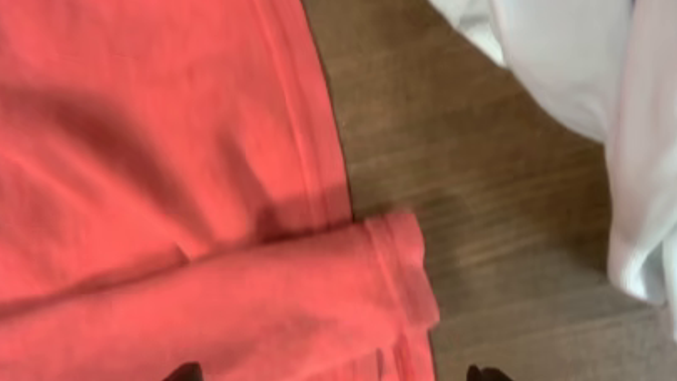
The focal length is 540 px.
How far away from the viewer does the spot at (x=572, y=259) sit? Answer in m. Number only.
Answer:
0.181
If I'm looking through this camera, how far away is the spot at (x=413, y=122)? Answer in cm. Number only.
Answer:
17.8
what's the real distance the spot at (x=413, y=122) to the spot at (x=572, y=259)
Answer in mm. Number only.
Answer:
71
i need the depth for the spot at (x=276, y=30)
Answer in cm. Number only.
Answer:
17.7
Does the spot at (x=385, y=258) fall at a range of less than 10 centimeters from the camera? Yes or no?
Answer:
no
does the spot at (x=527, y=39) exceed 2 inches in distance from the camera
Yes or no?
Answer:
yes
